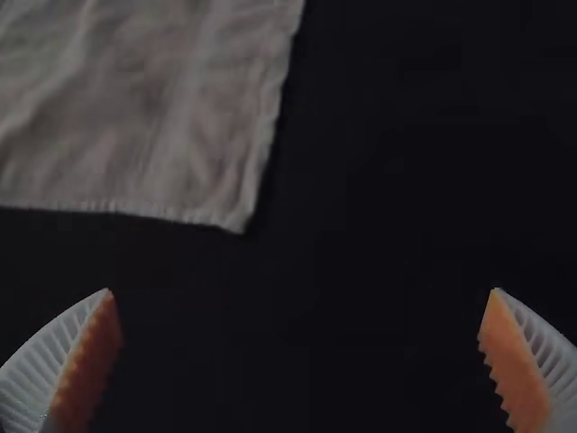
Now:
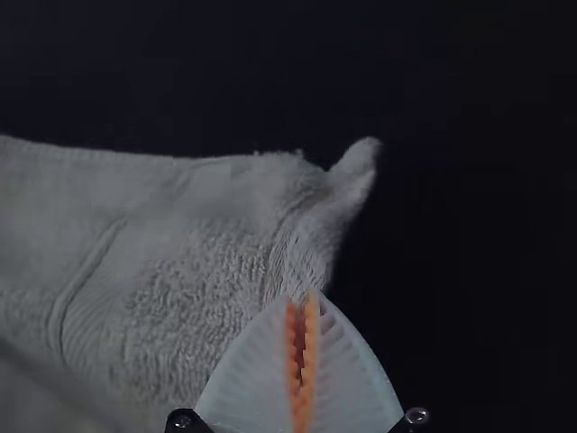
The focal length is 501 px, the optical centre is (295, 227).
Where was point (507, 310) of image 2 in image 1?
[361, 20]
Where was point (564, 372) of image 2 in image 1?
[406, 42]
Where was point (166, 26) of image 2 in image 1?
out of view
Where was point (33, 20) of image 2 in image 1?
out of view
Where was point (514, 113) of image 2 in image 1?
out of view
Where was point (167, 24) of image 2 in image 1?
out of view
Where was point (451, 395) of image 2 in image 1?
[337, 55]
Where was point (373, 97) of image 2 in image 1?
out of view
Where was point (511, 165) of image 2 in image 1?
out of view
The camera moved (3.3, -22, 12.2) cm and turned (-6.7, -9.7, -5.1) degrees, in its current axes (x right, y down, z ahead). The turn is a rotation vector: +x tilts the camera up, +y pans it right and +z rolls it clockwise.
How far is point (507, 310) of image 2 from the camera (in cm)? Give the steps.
Match in image 1: (361, 20)
Lens distortion: too large to triangulate
Depth ≈ 18.6 cm
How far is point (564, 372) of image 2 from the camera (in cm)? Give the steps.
Match in image 1: (406, 42)
Lens distortion: too large to triangulate
Depth ≈ 17.0 cm
